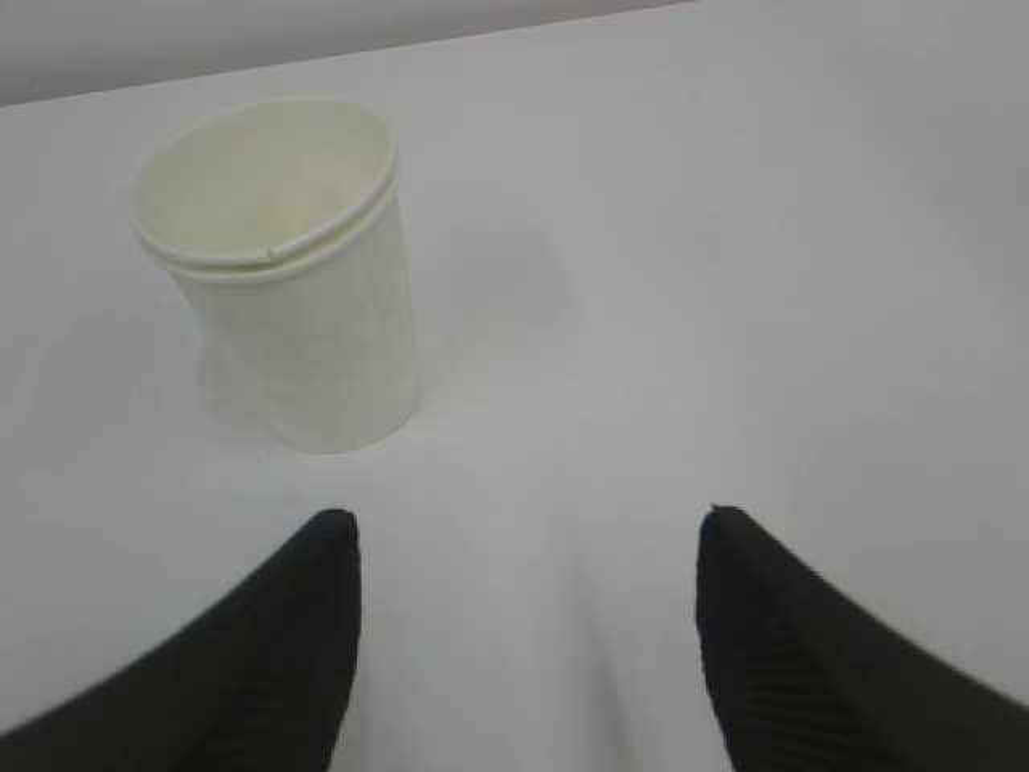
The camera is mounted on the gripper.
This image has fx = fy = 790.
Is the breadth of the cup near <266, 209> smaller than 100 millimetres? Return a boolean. True
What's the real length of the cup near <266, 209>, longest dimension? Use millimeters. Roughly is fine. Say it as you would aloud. One hundred two millimetres.
